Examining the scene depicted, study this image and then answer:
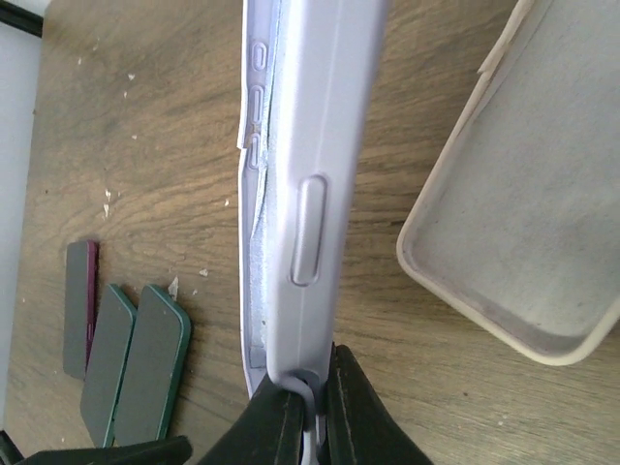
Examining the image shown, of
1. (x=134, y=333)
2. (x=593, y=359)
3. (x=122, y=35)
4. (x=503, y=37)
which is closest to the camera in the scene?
(x=593, y=359)

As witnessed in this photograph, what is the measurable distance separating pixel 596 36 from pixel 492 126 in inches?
1.62

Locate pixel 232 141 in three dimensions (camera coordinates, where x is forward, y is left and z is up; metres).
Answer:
(0.261, 0.052, 0.062)

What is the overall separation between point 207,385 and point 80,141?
14.79 inches

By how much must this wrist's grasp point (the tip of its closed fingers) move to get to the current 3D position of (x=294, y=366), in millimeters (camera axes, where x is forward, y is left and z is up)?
(-27, 4, 10)

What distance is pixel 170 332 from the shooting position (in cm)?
27.9

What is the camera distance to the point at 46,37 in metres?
0.640

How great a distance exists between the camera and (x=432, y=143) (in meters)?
0.165

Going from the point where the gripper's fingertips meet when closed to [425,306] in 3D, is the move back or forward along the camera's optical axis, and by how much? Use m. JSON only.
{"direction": "forward", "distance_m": 0.066}

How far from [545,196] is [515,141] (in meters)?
0.023

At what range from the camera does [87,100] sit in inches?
18.57

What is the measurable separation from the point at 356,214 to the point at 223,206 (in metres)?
0.112

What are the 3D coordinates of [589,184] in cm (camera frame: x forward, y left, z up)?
(12.6, -9.5, 1.6)

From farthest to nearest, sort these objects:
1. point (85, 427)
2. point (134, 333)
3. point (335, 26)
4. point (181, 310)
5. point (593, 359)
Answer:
point (85, 427) > point (134, 333) > point (181, 310) > point (593, 359) > point (335, 26)

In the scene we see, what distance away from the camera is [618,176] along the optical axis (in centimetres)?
12.1

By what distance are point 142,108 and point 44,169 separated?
0.328 m

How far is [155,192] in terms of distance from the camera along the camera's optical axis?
330mm

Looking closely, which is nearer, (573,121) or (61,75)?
(573,121)

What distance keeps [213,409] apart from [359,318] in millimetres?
135

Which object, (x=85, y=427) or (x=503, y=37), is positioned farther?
(x=85, y=427)

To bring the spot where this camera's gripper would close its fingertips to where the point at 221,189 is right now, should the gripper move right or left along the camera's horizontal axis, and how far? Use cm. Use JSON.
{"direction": "left", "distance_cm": 6.3}

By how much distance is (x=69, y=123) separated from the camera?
0.511 meters

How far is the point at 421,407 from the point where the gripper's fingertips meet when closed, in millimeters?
88

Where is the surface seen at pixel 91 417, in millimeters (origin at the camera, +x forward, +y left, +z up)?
(363, 210, -179)

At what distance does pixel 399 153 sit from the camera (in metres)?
0.175

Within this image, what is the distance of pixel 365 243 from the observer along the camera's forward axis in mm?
183
